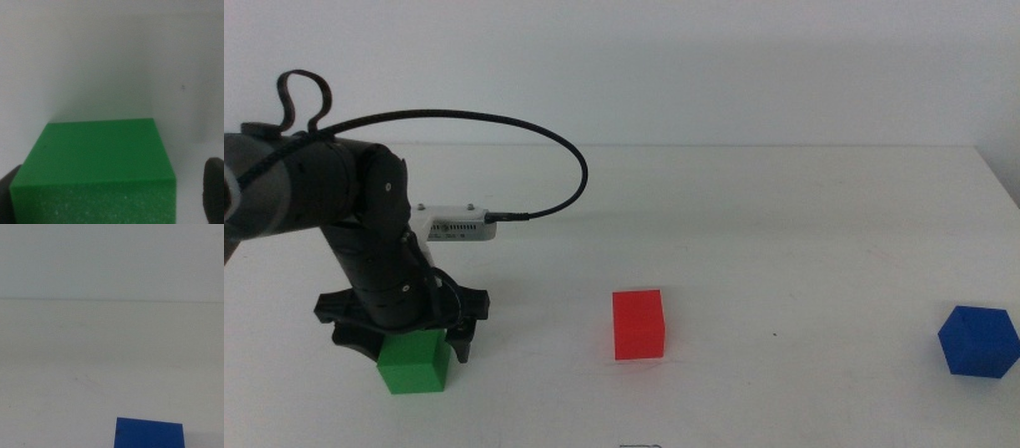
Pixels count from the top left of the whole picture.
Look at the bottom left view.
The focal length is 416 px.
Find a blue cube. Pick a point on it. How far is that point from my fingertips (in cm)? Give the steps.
Where the fingertips would meet: pixel (105, 396), depth ≈ 11.9 cm
Blue cube: pixel (149, 432), depth ≈ 32.8 cm
Ahead = object depth - fingertip depth = 32.8 - 11.9 = 20.9 cm
Right of the fingertips ≈ 4.8 cm
Down from the fingertips ≈ 8.5 cm
Distance = √(ahead² + right² + down²) = √(20.9² + 4.8² + 8.5²) = 23.1 cm
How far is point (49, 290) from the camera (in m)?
0.67
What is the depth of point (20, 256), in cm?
64.9
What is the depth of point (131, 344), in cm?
53.4
